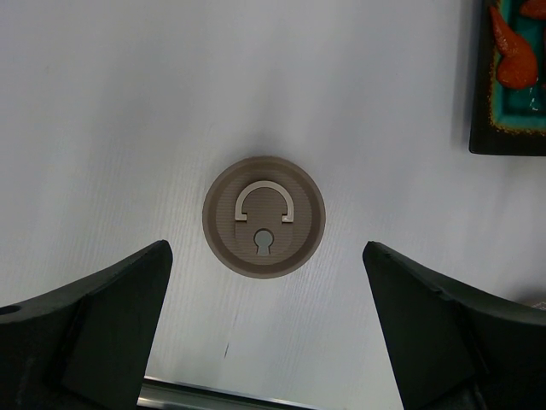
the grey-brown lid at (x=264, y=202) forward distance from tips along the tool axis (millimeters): 123
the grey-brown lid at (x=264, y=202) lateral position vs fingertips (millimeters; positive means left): 8
